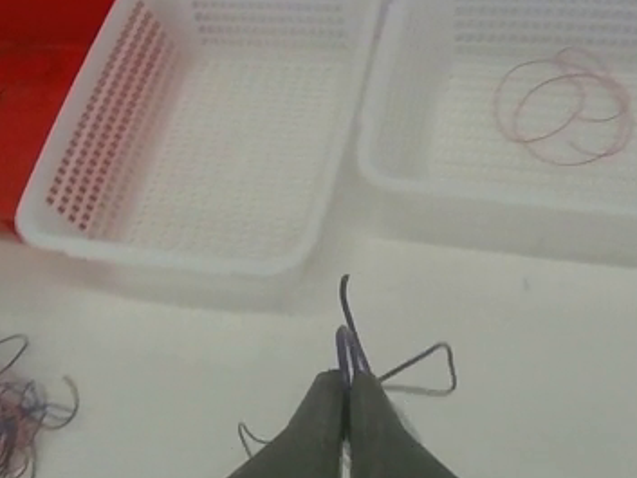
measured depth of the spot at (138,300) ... 0.672 m.
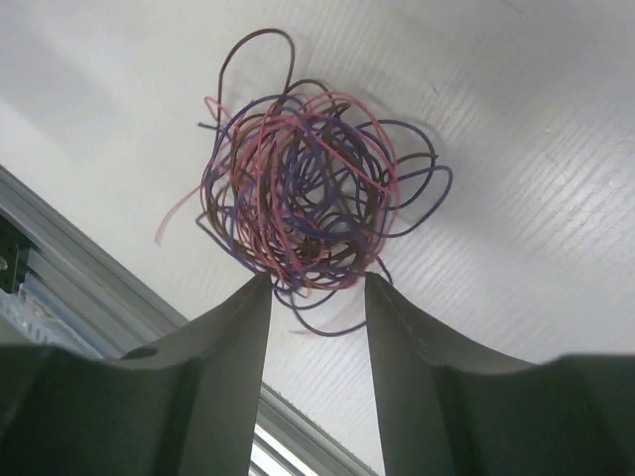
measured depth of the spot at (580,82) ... 0.164 m.
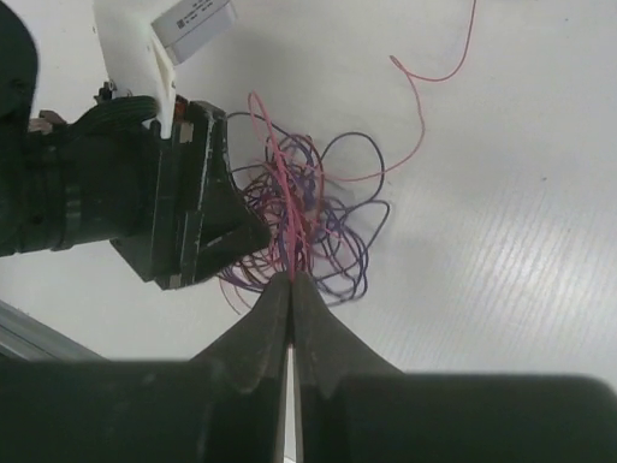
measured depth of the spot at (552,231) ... 0.309 m.
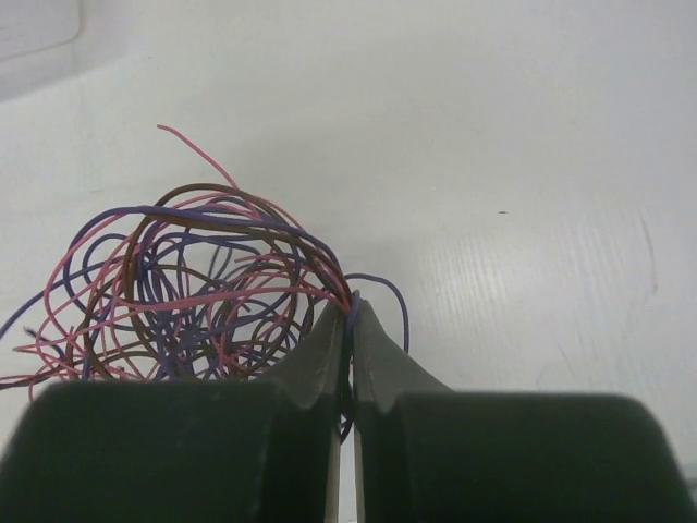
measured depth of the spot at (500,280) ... 0.281 m.
